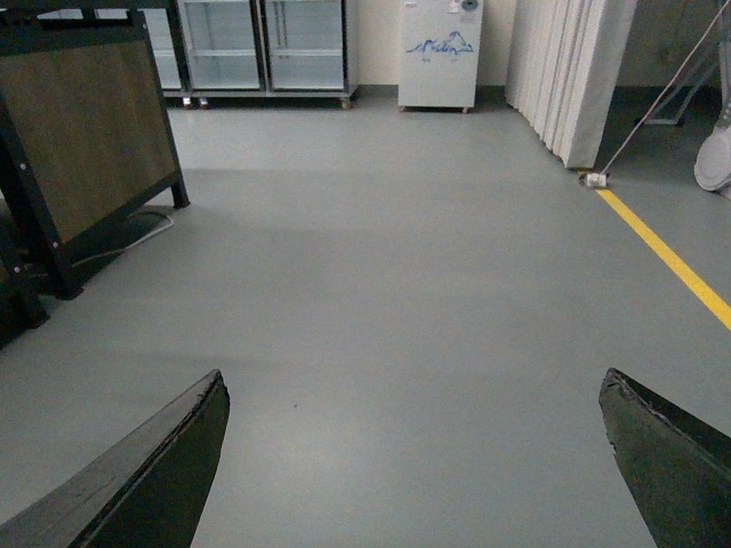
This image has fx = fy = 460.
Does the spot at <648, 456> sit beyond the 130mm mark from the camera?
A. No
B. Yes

A

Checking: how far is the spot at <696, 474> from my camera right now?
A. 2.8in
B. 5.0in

A

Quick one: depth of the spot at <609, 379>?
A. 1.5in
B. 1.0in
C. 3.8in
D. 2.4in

C

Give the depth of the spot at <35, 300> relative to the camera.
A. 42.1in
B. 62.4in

A

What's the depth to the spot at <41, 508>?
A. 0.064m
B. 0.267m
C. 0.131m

A

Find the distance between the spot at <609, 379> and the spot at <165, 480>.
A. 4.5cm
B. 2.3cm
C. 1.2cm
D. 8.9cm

D

